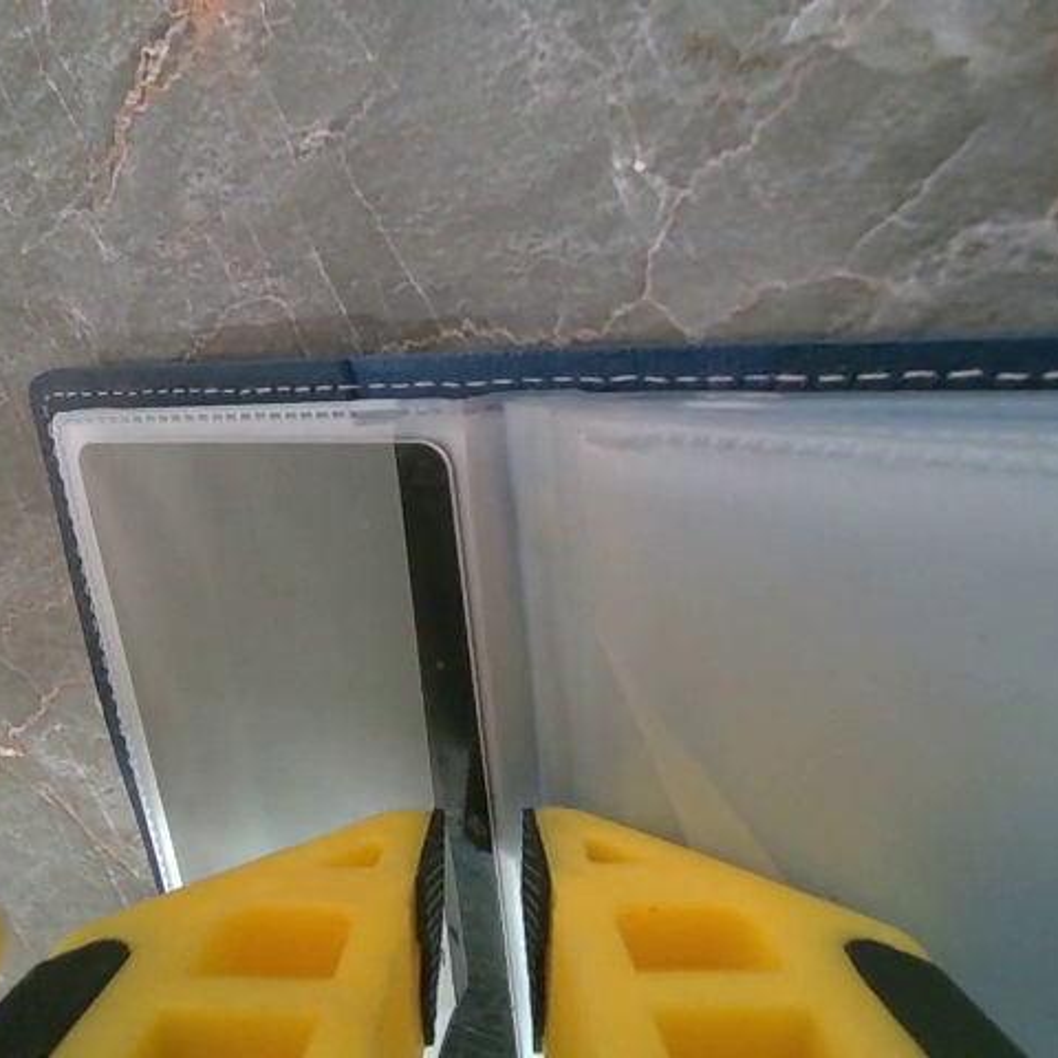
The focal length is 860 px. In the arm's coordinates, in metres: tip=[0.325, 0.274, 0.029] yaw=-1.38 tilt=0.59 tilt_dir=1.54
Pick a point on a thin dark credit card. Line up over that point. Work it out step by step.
Thin dark credit card: at (439, 660)
Going straight down, the gripper lands at: (502, 826)
Error right in the image ≈ -0.008 m
Error up in the image ≈ 0.019 m
Image right, in the arm's axes = (cos(yaw), sin(yaw)) = (cos(-1.38), sin(-1.38)) = (0.190, -0.982)
Image up, in the arm's axes = (-sin(yaw), cos(yaw)) = (0.982, 0.190)
Move = error right × image right + error up × image up = -0.008 × (0.190, -0.982) + 0.019 × (0.982, 0.190) = (0.017, 0.011) m
Goal = tip + move = (0.325, 0.274) + (0.017, 0.011) = (0.342, 0.285) m
Distance to move = √(0.017² + 0.011²) = 0.02025 m
Lined up before the move (within 0.02 m)? 0.02025 ≥ 0.02, so no
